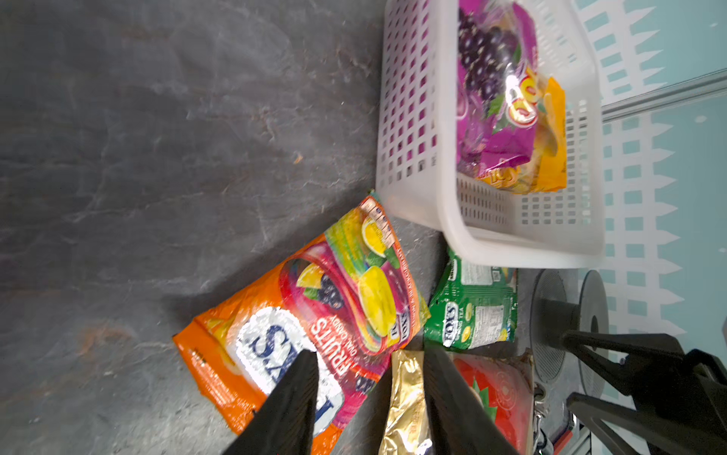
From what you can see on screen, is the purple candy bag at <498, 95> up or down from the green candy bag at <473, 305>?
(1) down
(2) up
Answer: (2)
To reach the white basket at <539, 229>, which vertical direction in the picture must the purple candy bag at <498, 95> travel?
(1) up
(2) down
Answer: (2)
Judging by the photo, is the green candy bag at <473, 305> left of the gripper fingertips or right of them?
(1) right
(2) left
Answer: (1)
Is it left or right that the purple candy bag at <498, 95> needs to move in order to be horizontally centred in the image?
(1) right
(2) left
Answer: (2)
